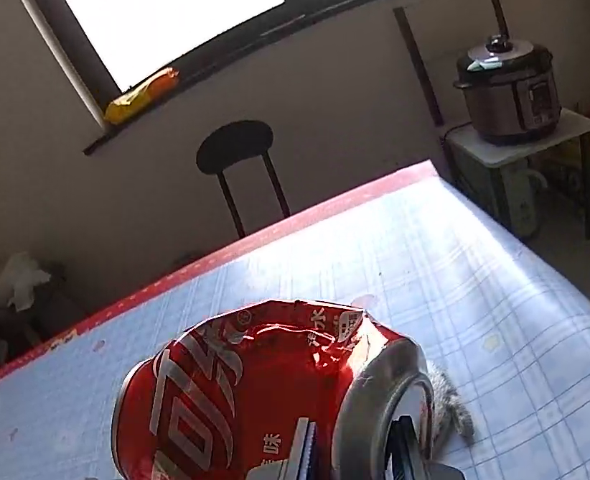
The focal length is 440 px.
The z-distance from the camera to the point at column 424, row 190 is 53.5 cm.
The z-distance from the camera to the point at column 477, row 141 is 121.0 cm.
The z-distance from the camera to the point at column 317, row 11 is 131.8 cm.
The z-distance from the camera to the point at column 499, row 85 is 101.3 cm.
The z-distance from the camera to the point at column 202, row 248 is 154.2 cm.
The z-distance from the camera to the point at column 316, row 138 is 142.4 cm.
